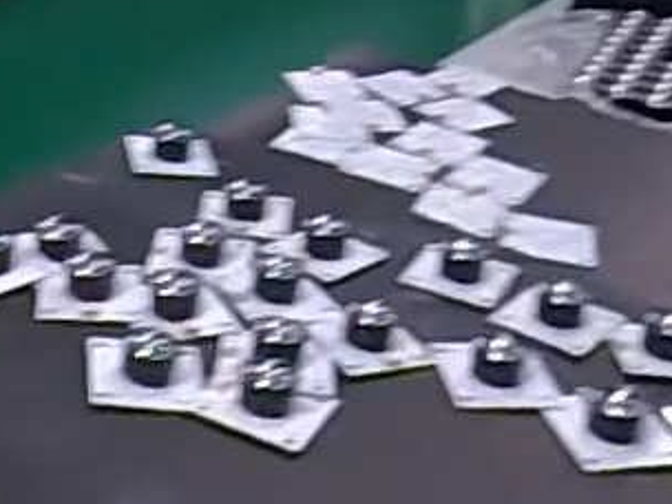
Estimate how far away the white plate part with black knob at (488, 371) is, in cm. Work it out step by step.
Endpoints: (436, 370), (550, 371)
True span ~ 4.5 cm
Span in pixels = sqrt((550 - 436)**2 + (371 - 370)**2) = 114 px
Focal length ~ 1270 px
Distance from the camera = focal length * true span / span in pixels = 1270 * 4.5 / 114 = 50.1 cm
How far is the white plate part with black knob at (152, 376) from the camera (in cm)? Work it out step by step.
Endpoints: (85, 371), (204, 371)
True span ~ 4.5 cm
Span in pixels = 204 - 85 = 119 px
Distance from the camera = focal length * true span / span in pixels = 1270 * 4.5 / 119 = 48.0 cm
